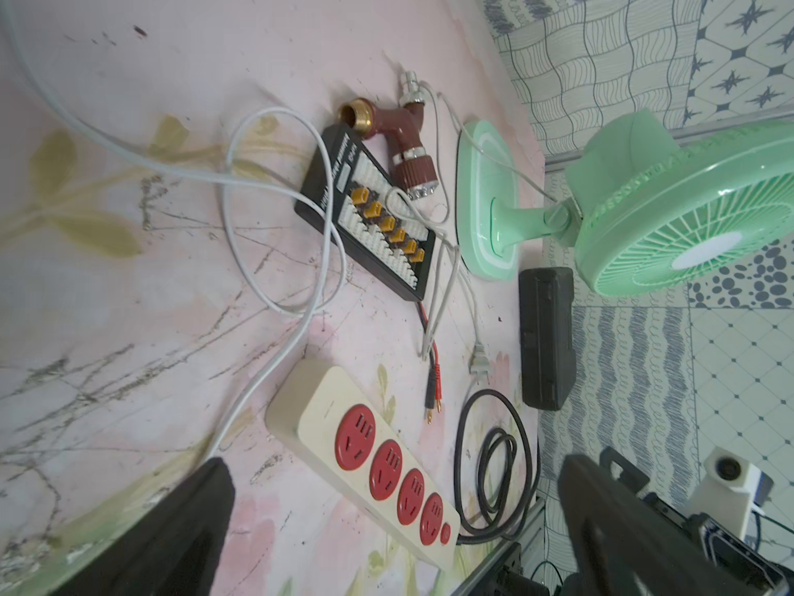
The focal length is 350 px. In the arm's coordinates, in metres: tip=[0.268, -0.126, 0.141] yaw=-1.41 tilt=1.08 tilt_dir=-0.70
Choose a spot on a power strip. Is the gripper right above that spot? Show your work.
Power strip: pixel (323, 417)
Spot straight below the gripper: (186, 414)
Error right in the image ≈ 0.063 m
Error up in the image ≈ -0.010 m
Image right, in the arm's axes = (cos(yaw), sin(yaw)) = (cos(-1.41), sin(-1.41)) = (0.160, -0.987)
Image up, in the arm's axes = (-sin(yaw), cos(yaw)) = (0.987, 0.160)
Move = error right * image right + error up * image up = 0.063 * (0.160, -0.987) + (-0.010) * (0.987, 0.160) = (0.000, -0.064) m
New position = tip + move = (0.268, -0.126) + (0.000, -0.064) = (0.268, -0.190) m
Length of the move = sqrt(0.000^2 + (-0.064)^2) = 0.064 m
Lined up (within 0.02 m)? 0.064 >= 0.02, so no
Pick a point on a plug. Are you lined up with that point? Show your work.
Plug: pixel (480, 368)
Spot straight below the gripper: (186, 414)
Error right in the image ≈ 0.342 m
Error up in the image ≈ -0.007 m (measured in the arm's xy plane; from this camera angle, the point appears above the landing spot)
Image right, in the arm's axes = (cos(yaw), sin(yaw)) = (cos(-1.41), sin(-1.41)) = (0.160, -0.987)
Image up, in the arm's axes = (-sin(yaw), cos(yaw)) = (0.987, 0.160)
Move = error right * image right + error up * image up = 0.342 * (0.160, -0.987) + (-0.007) * (0.987, 0.160) = (0.048, -0.339) m
New position = tip + move = (0.268, -0.126) + (0.048, -0.339) = (0.316, -0.465) m
Length of the move = sqrt(0.048^2 + (-0.339)^2) = 0.342 m
Lined up (within 0.02 m)? 0.342 >= 0.02, so no
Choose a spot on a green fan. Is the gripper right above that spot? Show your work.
Green fan: pixel (672, 209)
Spot straight below the gripper: (186, 414)
Error right in the image ≈ 0.277 m
Error up in the image ≈ 0.129 m
Image right, in the arm's axes = (cos(yaw), sin(yaw)) = (cos(-1.41), sin(-1.41)) = (0.160, -0.987)
Image up, in the arm's axes = (-sin(yaw), cos(yaw)) = (0.987, 0.160)
Move = error right * image right + error up * image up = 0.277 * (0.160, -0.987) + 0.129 * (0.987, 0.160) = (0.172, -0.253) m
New position = tip + move = (0.268, -0.126) + (0.172, -0.253) = (0.440, -0.379) m
Length of the move = sqrt(0.172^2 + (-0.253)^2) = 0.306 m
Lined up (within 0.02 m)? 0.306 >= 0.02, so no
